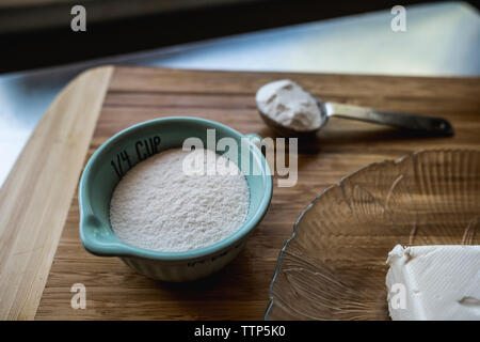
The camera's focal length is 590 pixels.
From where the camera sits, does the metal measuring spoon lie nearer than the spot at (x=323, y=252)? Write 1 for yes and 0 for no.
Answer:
0
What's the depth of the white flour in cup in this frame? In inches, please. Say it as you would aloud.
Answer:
Ten inches.
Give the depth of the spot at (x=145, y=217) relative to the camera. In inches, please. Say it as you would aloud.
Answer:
Ten inches.
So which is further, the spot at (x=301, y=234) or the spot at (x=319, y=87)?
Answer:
The spot at (x=319, y=87).
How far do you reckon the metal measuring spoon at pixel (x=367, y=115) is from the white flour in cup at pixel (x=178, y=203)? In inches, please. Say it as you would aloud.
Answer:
Five inches.
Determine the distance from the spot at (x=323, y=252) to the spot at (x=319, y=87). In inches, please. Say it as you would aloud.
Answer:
Five inches.
